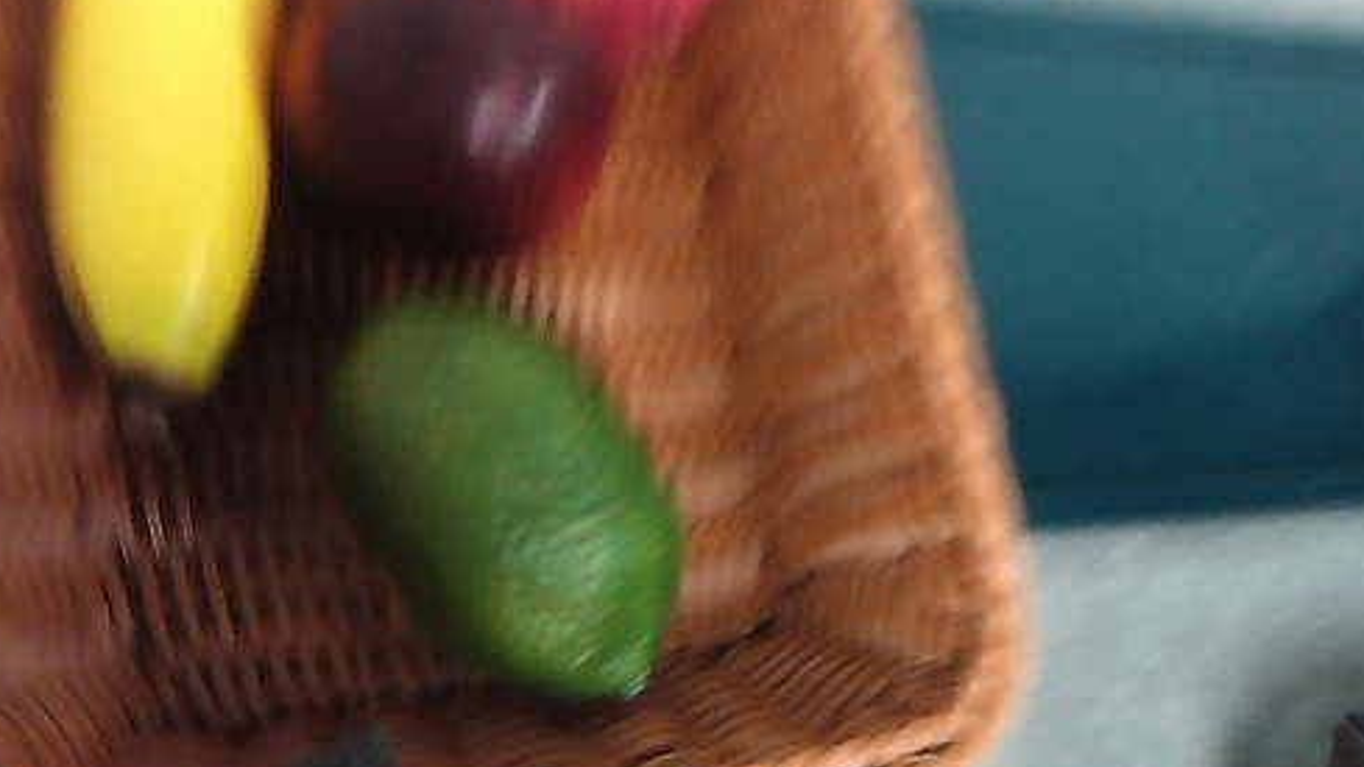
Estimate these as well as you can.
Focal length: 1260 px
Would shifting the banana a little to the right in the picture bring it closer to the avocado there?
Answer: yes
Reading the image from its top edge downward, does the banana come before the avocado?
Answer: yes
To tow the banana farther from the avocado, which way should the robot drag it, left or right?
Answer: left
Scanning upward from the bottom edge of the image, which of the banana or the avocado do you hit last?
Answer: the banana
